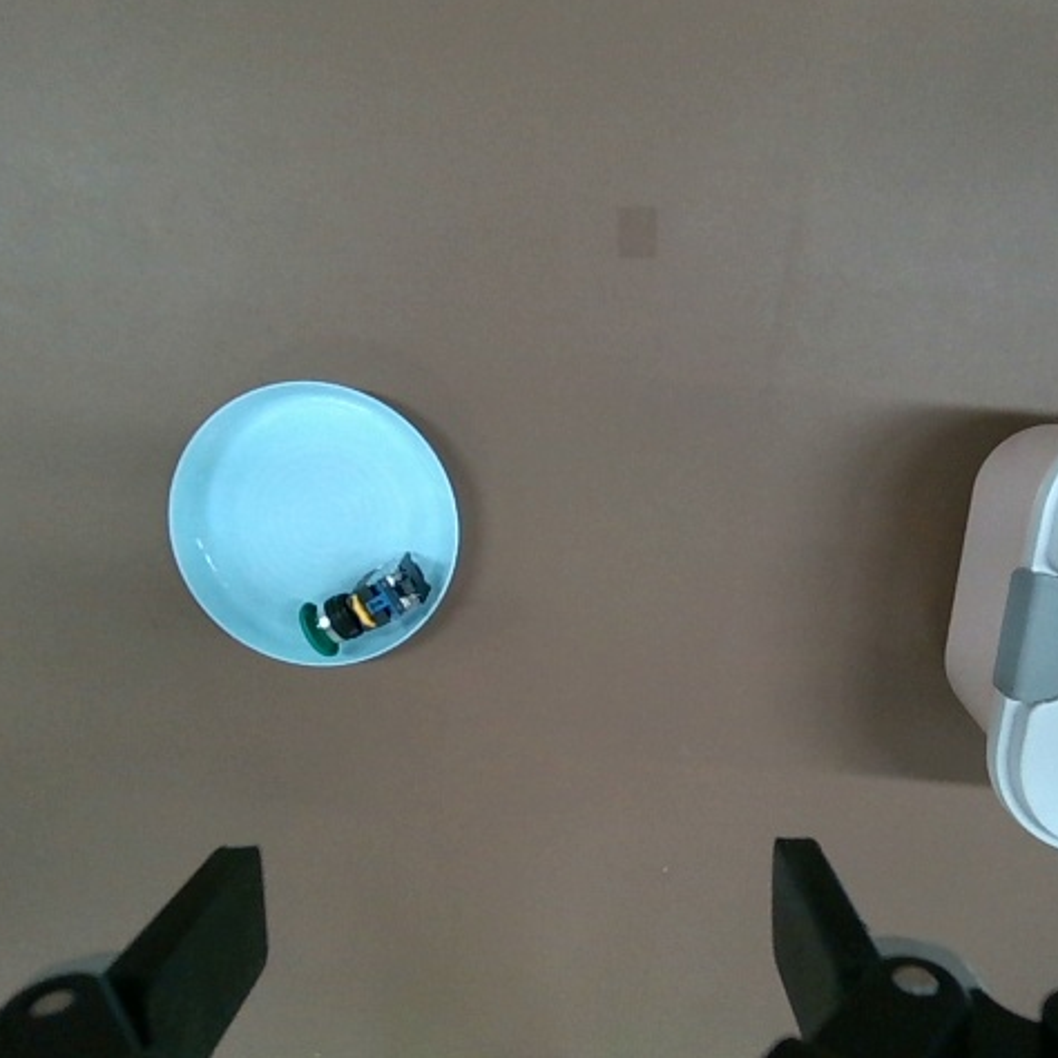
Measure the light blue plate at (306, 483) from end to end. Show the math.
Actual size ≈ 18.6 cm
Endpoints: (170, 523), (458, 523)
Size in the image = 458 - 170 = 288 px
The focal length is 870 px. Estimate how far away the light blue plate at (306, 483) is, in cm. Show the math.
Distance = focal length × actual size / size in the image = 870 × 18.6 / 288 = 56.2 cm
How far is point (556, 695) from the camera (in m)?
0.589
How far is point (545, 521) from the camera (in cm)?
56.4
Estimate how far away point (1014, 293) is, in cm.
53.0
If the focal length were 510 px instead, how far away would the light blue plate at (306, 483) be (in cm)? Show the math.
Distance = focal length × actual size / size in the image = 510 × 18.6 / 288 = 32.9 cm
